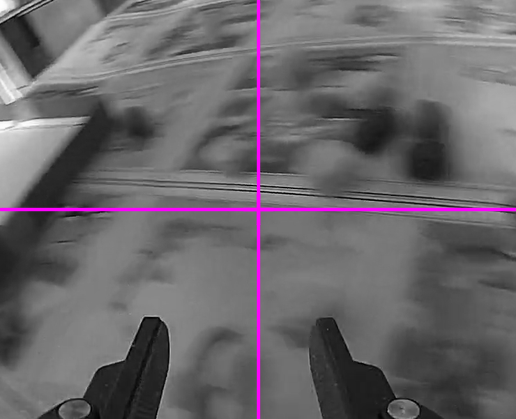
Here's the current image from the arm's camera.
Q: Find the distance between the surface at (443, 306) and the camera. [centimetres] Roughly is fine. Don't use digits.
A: Fifteen centimetres.
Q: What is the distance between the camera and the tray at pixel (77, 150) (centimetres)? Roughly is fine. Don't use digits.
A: Twenty-eight centimetres.
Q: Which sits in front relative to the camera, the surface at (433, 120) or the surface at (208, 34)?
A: The surface at (433, 120).
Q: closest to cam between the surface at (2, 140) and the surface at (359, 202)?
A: The surface at (359, 202).
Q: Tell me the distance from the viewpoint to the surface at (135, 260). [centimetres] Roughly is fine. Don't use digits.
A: Twenty-one centimetres.
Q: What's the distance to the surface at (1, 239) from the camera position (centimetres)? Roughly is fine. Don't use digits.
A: Twenty-three centimetres.
